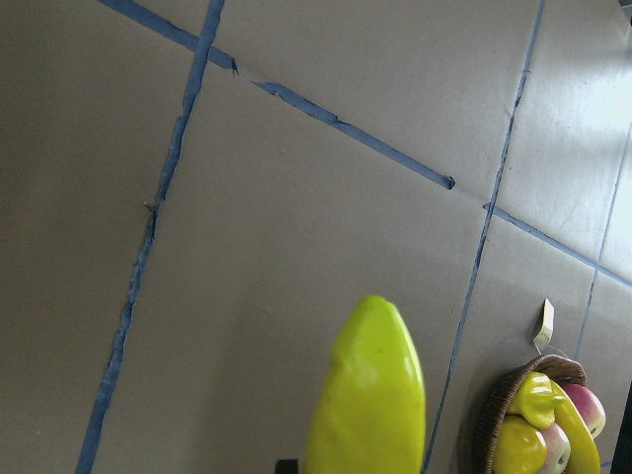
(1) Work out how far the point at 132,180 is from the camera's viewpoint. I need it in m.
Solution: approx. 0.284 metres
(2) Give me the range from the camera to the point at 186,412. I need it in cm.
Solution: approx. 33.0 centimetres
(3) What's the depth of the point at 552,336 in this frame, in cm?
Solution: approx. 73.1 centimetres
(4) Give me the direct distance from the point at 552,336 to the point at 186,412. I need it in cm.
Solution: approx. 61.9 centimetres
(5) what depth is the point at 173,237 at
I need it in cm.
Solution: approx. 30.6 centimetres
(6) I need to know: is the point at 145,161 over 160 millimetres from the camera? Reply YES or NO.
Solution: YES
